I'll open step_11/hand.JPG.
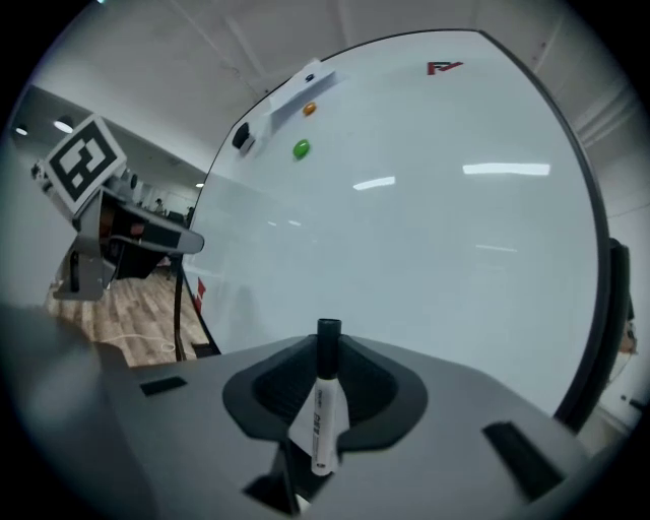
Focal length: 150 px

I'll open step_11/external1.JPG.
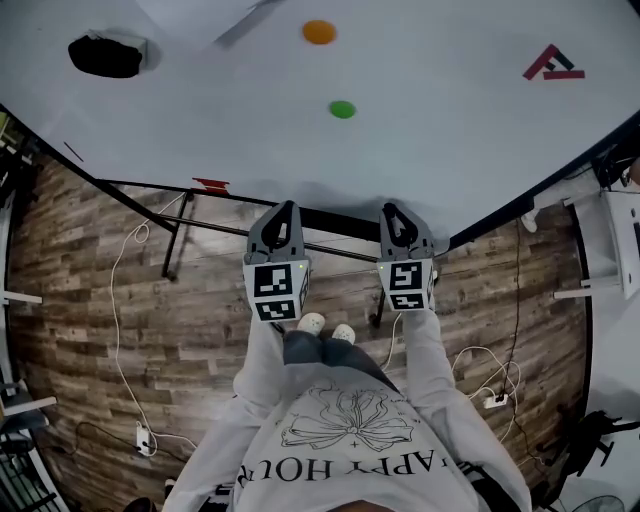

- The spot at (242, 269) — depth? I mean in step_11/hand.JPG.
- Approximately 0.235m.
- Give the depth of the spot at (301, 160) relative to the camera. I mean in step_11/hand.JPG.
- Approximately 0.198m.
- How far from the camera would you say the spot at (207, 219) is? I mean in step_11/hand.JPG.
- Approximately 0.444m.
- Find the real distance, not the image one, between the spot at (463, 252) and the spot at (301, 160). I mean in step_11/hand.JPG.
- Approximately 0.222m.
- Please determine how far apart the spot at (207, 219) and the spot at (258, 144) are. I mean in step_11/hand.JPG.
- Approximately 0.314m.
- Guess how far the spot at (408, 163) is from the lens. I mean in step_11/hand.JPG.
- Approximately 0.116m.
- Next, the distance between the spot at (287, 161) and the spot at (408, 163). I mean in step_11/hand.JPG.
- Approximately 0.183m.
